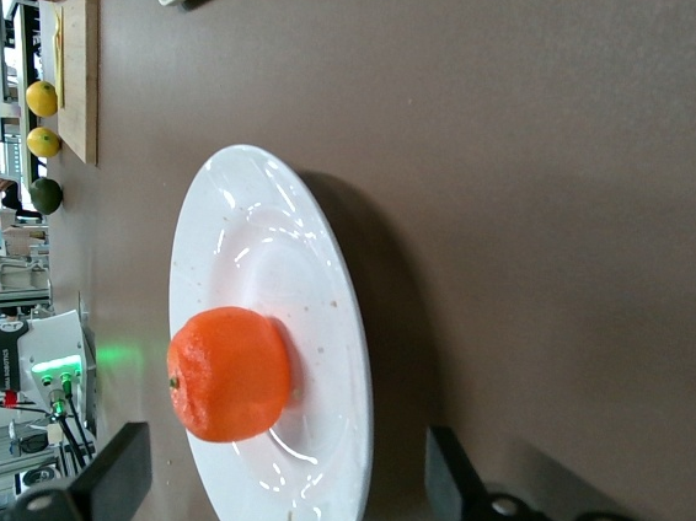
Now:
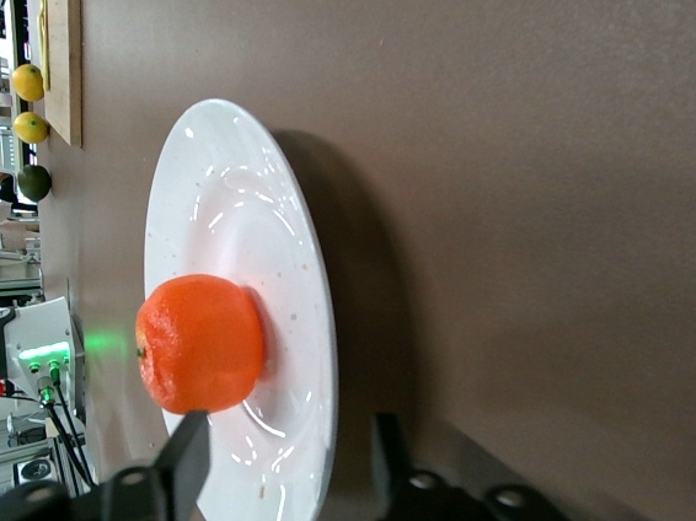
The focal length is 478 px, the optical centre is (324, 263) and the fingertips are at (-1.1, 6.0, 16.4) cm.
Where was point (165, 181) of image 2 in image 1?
[191, 214]
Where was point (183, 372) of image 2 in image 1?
[216, 404]
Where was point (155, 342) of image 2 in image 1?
[189, 374]
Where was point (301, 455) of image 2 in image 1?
[332, 481]
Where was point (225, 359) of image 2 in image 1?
[255, 390]
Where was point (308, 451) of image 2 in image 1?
[339, 478]
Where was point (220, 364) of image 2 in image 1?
[250, 395]
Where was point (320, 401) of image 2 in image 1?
[352, 431]
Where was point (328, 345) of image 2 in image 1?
[363, 383]
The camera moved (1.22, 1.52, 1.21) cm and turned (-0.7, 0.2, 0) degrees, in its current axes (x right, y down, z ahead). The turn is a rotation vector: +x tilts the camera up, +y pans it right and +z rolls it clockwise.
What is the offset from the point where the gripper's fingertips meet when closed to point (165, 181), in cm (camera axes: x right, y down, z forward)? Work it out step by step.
Same point in image 1: (191, 214)
Lens distortion: small
With the camera's turn undone = (191, 214) rotated by (0.7, -0.2, 0) degrees = (189, 208)
Shift in y = 208 − 181 = 27 px
Pixels from centre = 208 − 263 = -55 px
Depth = (focal length × move down − pixels from centre × move ahead) / shift = (478 × 1.52 − (-55) × 1.21) / 27 = (726.56 − (-66.55)) / 27 = 793.11 / 27 = 29.4 cm
Right of the camera = (x − centre x) × depth / focal length = (165 − 324) × 29.4 / 478 = -9.8 cm
Down from the camera = (y − centre y) × depth / focal length = (181 − 263) × 29.4 / 478 = -5.0 cm
From the fingertips = (right, down, depth) − fingertips = (-9.8, -5.0, 29.4) − (-1.1, 6.0, 16.4) = (-8.7, -11.0, 13.0) cm
Would closing now pinch that exact spot? no
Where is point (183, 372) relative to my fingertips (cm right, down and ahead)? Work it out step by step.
Same point in image 1: (216, 404)
Lens distortion: small
With the camera's turn undone = (216, 404) rotated by (0.7, -0.2, 0) degrees = (215, 398)
Shift in x = 215 − 183 = 32 px
Pixels from centre = 215 − 324 = -109 px
Depth = (focal length × move right − pixels from centre × move ahead) / shift = (478 × 1.22 − (-109) × 1.21) / 32 = (583.16 − (-131.89)) / 32 = 715.05 / 32 = 22.3 cm
Right of the camera = (x − centre x) × depth / focal length = (183 − 324) × 22.3 / 478 = -6.6 cm
Down from the camera = (y − centre y) × depth / focal length = (372 − 263) × 22.3 / 478 = 5.1 cm
From the fingertips = (right, down, depth) − fingertips = (-6.6, 5.1, 22.3) − (-1.1, 6.0, 16.4) = (-5.5, -0.9, 5.9) cm
Would closing now pinch that exact spot? no
